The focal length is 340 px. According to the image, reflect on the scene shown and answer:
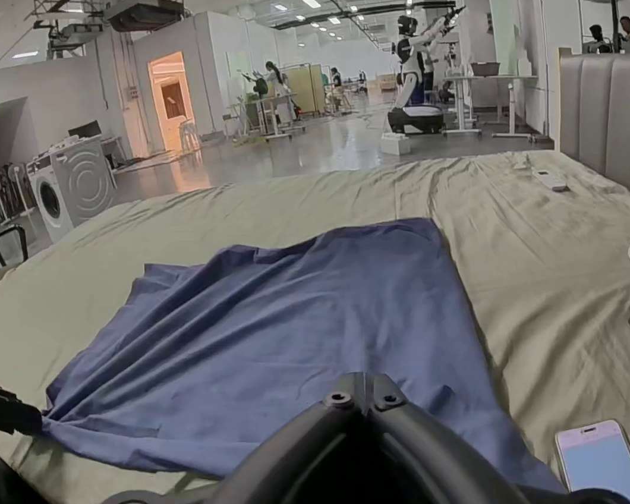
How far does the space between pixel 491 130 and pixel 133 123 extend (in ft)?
24.101

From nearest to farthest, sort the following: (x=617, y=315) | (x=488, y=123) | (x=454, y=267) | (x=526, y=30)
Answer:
(x=617, y=315) → (x=454, y=267) → (x=526, y=30) → (x=488, y=123)

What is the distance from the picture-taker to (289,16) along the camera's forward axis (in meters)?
6.568

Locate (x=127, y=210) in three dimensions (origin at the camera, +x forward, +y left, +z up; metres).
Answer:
(1.291, 0.796, 0.161)

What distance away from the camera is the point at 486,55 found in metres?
4.501

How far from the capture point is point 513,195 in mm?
702

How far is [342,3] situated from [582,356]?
830.1 cm

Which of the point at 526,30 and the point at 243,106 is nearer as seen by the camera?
the point at 526,30

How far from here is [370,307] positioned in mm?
464

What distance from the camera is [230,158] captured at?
16.056 ft

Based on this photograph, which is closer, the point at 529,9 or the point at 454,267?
the point at 454,267

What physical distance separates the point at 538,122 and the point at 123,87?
8098 millimetres

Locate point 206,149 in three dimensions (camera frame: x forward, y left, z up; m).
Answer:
(6.277, 2.180, 1.972)

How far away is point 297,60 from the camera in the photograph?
6859mm

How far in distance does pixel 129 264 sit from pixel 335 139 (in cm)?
426.8

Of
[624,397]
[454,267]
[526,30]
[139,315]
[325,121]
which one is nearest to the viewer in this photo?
[624,397]

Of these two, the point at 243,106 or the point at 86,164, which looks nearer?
the point at 86,164

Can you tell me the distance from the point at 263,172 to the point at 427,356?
3526 mm

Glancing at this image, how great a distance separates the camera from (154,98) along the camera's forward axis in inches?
267.39

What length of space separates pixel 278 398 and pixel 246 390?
0.141ft

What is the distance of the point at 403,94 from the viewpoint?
389.0 cm

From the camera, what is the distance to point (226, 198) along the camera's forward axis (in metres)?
1.119

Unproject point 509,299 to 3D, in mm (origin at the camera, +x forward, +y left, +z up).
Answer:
(412, -266, -69)
